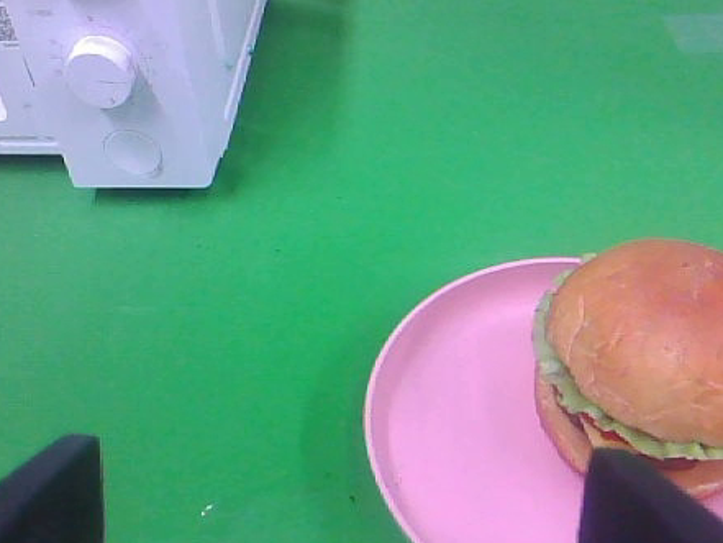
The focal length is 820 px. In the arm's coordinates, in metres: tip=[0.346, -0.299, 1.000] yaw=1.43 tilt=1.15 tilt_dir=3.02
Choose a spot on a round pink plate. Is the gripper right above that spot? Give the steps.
Round pink plate: at (456, 447)
Spot straight below the gripper: below the image
Error right in the image ≈ 0.046 m
Error up in the image ≈ 0.164 m
Image right, in the arm's axes = (cos(yaw), sin(yaw)) = (cos(1.43), sin(1.43)) = (0.140, 0.990)
Image up, in the arm's axes = (-sin(yaw), cos(yaw)) = (-0.990, 0.140)
Move = error right × image right + error up × image up = 0.046 × (0.140, 0.990) + 0.164 × (-0.990, 0.140) = (-0.156, 0.069) m
Goal = tip + move = (0.346, -0.299) + (-0.156, 0.069) = (0.190, -0.230) m
Distance to move = √((-0.156)² + 0.069²) = 0.171 m
Lined up (within 0.02 m)? 0.171 ≥ 0.02, so no
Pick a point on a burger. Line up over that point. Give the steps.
Burger: at (672, 355)
Spot straight below the gripper: below the image
Error right in the image ≈ 0.124 m
Error up in the image ≈ 0.145 m
Image right, in the arm's axes = (cos(yaw), sin(yaw)) = (cos(1.43), sin(1.43)) = (0.140, 0.990)
Image up, in the arm's axes = (-sin(yaw), cos(yaw)) = (-0.990, 0.140)
Move = error right × image right + error up × image up = 0.124 × (0.140, 0.990) + 0.145 × (-0.990, 0.140) = (-0.126, 0.143) m
Goal = tip + move = (0.346, -0.299) + (-0.126, 0.143) = (0.220, -0.156) m
Distance to move = √((-0.126)² + 0.143²) = 0.191 m
Lined up before moving (within 0.02 m)? 0.191 ≥ 0.02, so no
